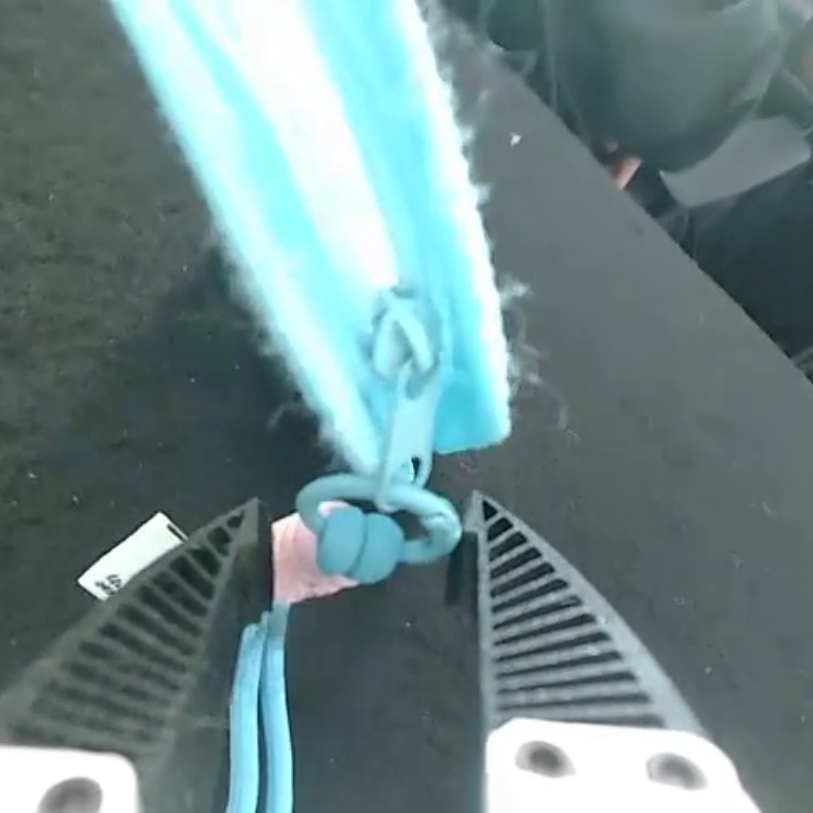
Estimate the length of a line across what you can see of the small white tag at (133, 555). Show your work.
Physical size ≈ 3.0 cm
Edge pixels: (88, 591), (174, 523)
Size in pixels = sqrt((174 - 88)^2 + (591 - 523)^2) = 110 px
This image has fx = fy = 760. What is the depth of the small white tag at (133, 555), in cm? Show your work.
Depth = focal length * physical size / size in pixels = 760 * 3.0 / 110 = 20.7 cm
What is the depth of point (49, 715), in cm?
8.4
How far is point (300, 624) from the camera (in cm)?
22.6
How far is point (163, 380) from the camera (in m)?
0.25
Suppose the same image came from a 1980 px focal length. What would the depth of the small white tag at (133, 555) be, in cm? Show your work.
Depth = focal length * physical size / size in pixels = 1980 * 3.0 / 110 = 54.0 cm
